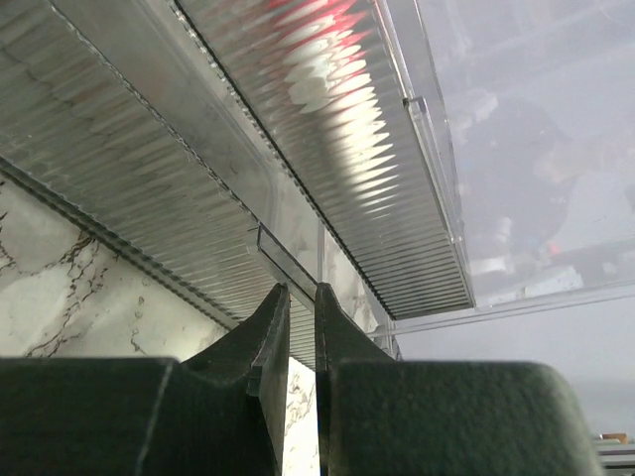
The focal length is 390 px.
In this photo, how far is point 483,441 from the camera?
30mm

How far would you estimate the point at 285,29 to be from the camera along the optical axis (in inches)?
4.51

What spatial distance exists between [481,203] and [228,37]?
489 mm

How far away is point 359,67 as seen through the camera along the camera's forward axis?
4.83 inches

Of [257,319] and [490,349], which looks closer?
[257,319]

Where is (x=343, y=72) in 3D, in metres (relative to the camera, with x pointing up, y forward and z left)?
(0.055, 0.125, -0.007)

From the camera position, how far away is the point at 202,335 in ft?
0.798

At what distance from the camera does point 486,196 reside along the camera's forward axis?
1.735 feet

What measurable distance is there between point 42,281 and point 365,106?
0.488 feet

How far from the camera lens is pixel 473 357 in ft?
2.115

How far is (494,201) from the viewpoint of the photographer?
0.529 meters

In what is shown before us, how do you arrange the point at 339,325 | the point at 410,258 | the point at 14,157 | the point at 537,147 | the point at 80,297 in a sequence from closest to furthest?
1. the point at 339,325
2. the point at 14,157
3. the point at 80,297
4. the point at 410,258
5. the point at 537,147

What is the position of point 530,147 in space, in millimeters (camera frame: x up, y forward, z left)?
(115, 463, -251)

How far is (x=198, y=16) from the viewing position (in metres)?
0.110

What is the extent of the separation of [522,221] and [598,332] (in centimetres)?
21.3

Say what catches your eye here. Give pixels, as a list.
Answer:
- bin (327,148)

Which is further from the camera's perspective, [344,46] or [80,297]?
[80,297]

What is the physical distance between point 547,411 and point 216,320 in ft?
0.784
